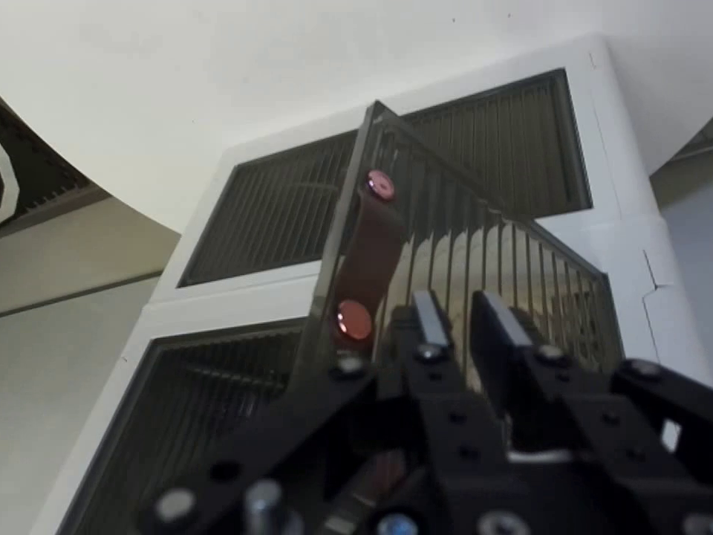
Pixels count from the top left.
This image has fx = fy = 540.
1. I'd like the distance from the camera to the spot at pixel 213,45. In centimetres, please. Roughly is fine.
Its depth is about 64cm.
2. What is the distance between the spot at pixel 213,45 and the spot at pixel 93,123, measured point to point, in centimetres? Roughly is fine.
Roughly 24cm.
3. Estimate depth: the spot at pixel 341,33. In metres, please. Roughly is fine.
Maybe 0.60m.
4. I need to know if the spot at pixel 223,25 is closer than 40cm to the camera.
No.
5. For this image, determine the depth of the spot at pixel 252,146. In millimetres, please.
Somewhere near 722mm.
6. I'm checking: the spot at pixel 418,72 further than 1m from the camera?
No.
